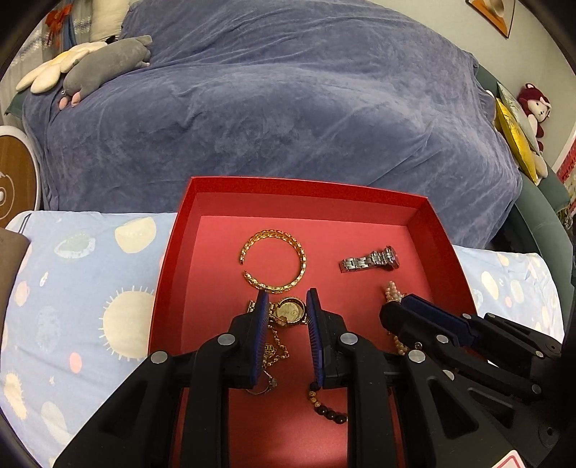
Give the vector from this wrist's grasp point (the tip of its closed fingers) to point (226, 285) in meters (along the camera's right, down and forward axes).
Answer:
(-0.051, 0.000, 0.044)

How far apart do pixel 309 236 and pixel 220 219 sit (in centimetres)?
8.8

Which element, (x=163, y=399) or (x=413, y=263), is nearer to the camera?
(x=163, y=399)

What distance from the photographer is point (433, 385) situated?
0.052 meters

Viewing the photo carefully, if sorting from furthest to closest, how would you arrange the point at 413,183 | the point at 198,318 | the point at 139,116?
the point at 413,183
the point at 139,116
the point at 198,318

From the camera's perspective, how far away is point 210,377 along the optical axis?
0.058 meters

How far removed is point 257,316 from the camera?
95mm

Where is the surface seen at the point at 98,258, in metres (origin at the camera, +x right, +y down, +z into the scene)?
(-0.189, 0.016, 0.160)

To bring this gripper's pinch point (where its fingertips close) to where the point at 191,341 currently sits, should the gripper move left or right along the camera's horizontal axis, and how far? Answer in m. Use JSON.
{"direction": "left", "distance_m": 0.073}

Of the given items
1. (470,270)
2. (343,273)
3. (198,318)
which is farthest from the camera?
(470,270)

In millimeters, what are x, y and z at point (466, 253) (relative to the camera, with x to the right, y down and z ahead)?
(249, 16, 241)

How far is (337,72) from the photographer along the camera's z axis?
641mm

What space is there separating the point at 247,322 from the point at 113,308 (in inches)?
5.64

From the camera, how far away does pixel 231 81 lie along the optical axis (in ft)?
1.579

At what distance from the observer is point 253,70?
1.803ft

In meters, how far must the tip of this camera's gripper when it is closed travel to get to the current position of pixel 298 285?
0.055

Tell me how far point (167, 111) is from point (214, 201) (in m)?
0.485

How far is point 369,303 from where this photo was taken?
18.3 centimetres

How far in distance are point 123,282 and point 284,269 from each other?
148mm

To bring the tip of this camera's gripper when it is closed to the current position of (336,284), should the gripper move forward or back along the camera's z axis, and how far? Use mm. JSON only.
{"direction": "forward", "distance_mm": 60}

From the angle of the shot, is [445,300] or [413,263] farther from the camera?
[413,263]

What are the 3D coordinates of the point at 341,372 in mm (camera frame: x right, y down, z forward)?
(18, 45, 66)

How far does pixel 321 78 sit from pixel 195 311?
2.362 feet

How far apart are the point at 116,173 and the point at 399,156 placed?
2.948 ft

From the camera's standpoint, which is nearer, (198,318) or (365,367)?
(365,367)

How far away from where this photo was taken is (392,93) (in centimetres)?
62.2

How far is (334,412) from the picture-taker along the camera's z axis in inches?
4.94
